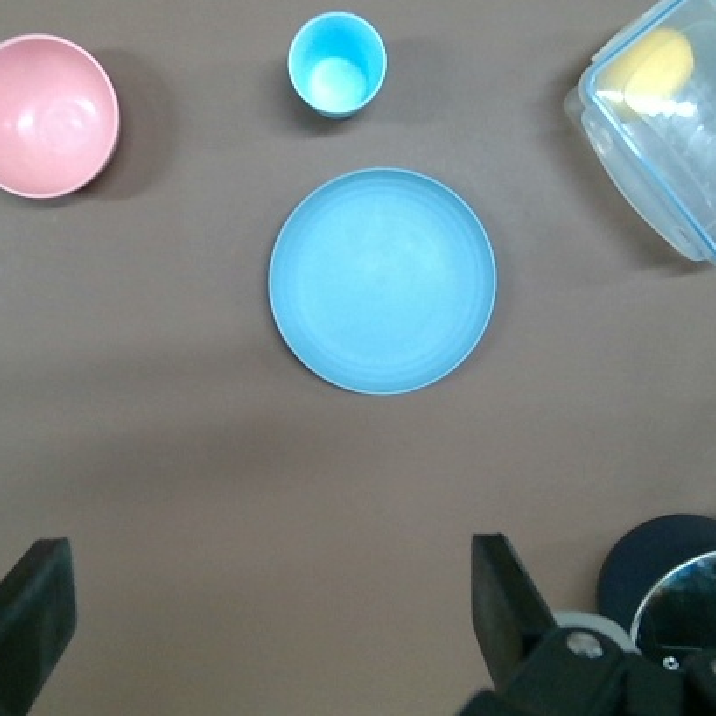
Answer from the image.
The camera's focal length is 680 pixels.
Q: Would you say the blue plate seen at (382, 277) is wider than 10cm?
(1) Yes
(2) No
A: (1) Yes
